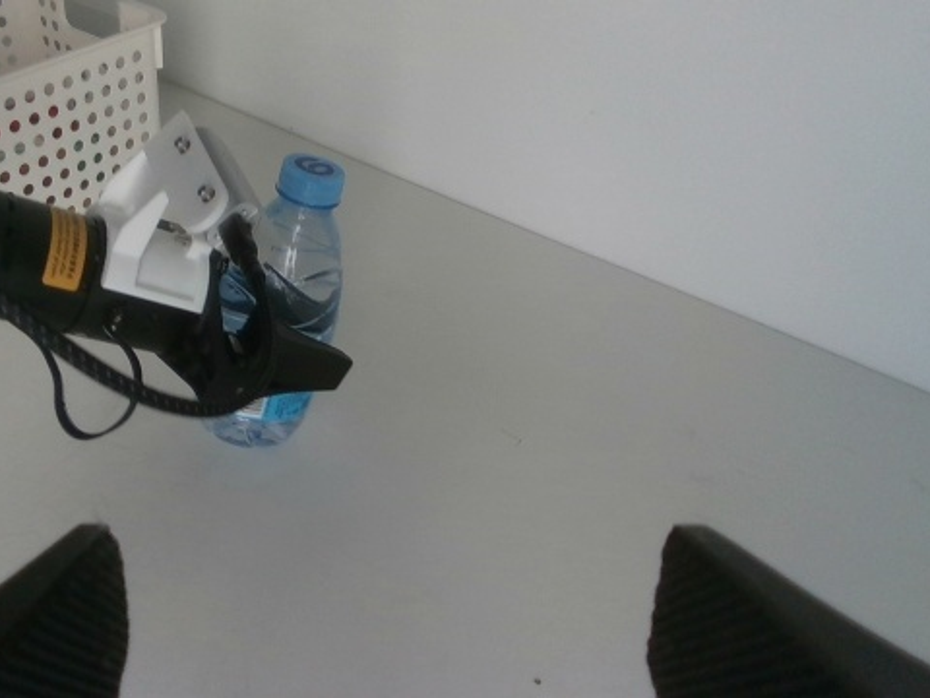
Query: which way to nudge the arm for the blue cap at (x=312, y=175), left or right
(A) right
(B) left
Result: B
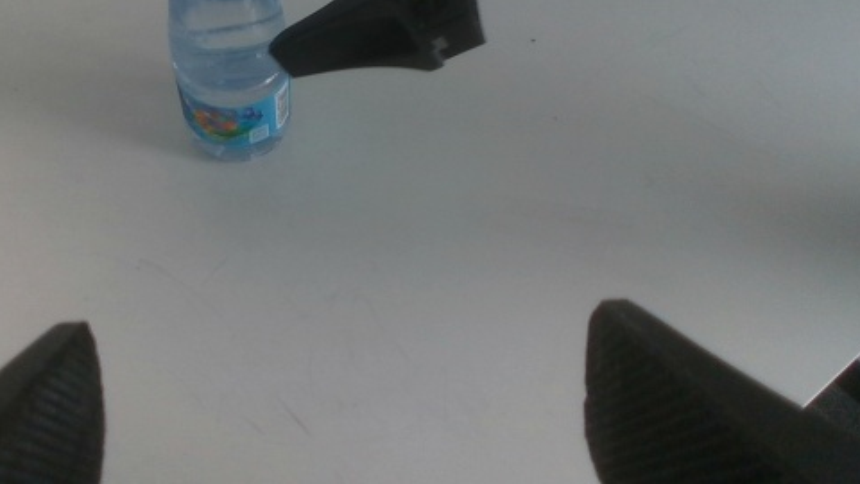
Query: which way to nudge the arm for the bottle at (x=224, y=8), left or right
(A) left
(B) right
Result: A
